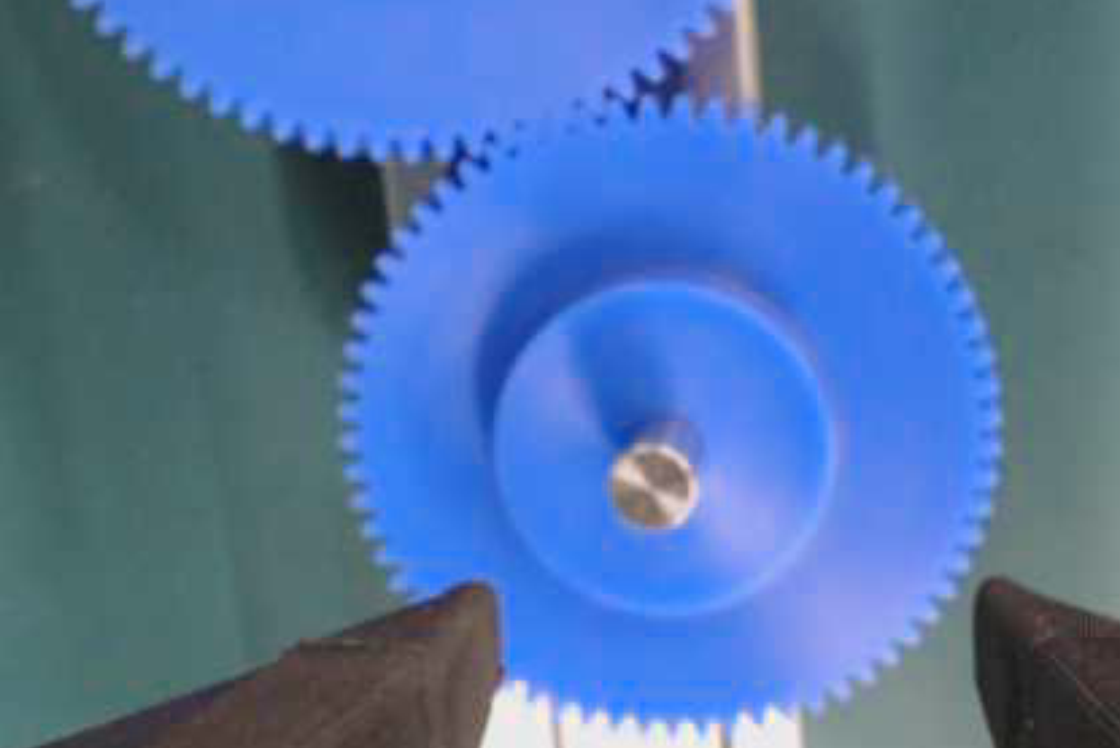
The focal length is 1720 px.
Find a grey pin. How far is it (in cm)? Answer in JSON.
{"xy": [654, 482], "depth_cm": 24.1}
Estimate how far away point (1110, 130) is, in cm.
30.3
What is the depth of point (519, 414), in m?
0.259
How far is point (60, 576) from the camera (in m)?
0.333
